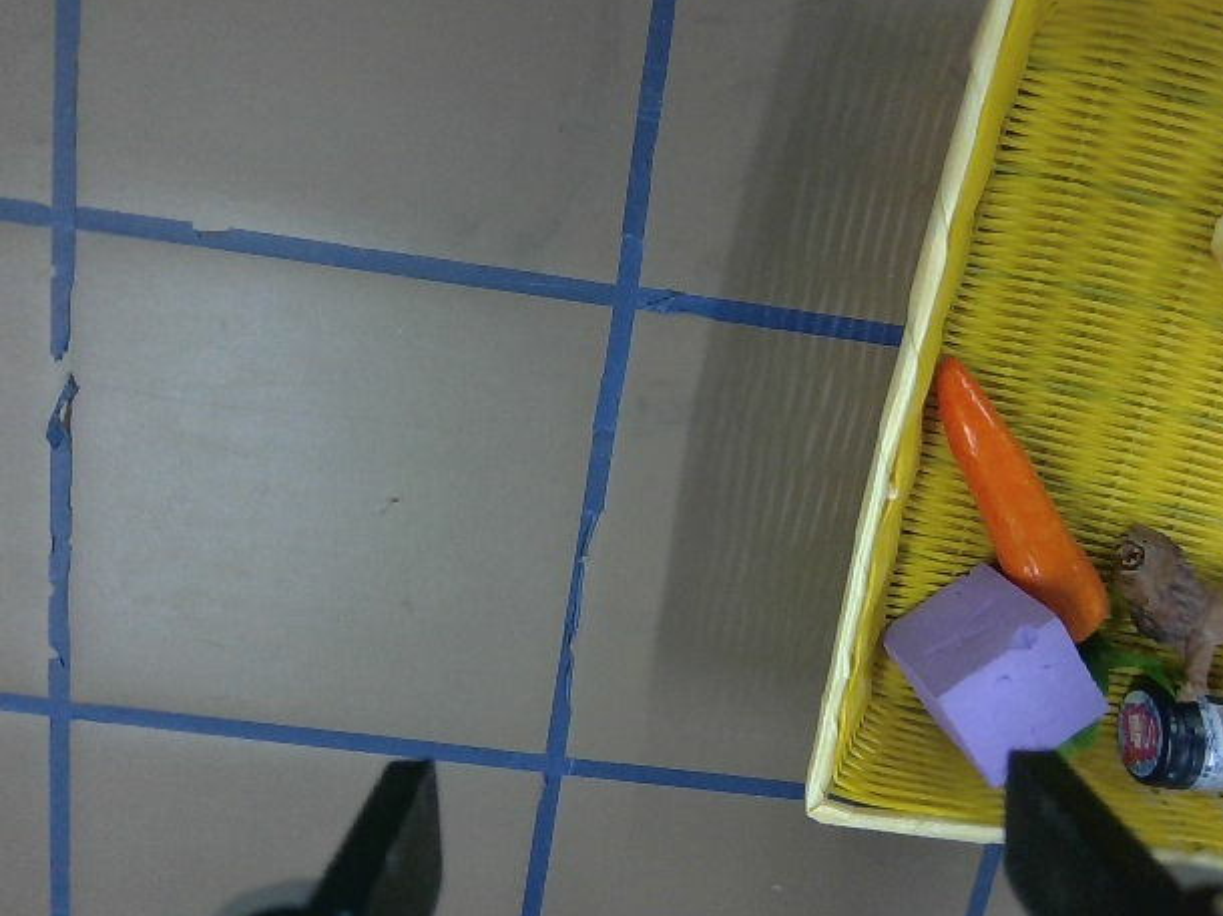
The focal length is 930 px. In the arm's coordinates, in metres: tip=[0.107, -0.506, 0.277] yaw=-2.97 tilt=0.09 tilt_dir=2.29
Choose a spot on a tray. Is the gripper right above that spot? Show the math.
Tray: at (1063, 256)
Spot straight below the gripper: (649, 459)
Error right in the image ≈ 0.184 m
Error up in the image ≈ 0.089 m
Image right, in the arm's axes = (cos(yaw), sin(yaw)) = (cos(-2.97), sin(-2.97)) = (-0.985, -0.171)
Image up, in the arm's axes = (-sin(yaw), cos(yaw)) = (0.171, -0.985)
Move = error right × image right + error up × image up = 0.184 × (-0.985, -0.171) + 0.089 × (0.171, -0.985) = (-0.166, -0.119) m
Goal = tip + move = (0.107, -0.506) + (-0.166, -0.119) = (-0.059, -0.625) m
Length of the move = √((-0.166)² + (-0.119)²) = 0.204 m
Lined up (within 0.02 m)? 0.204 ≥ 0.02, so no
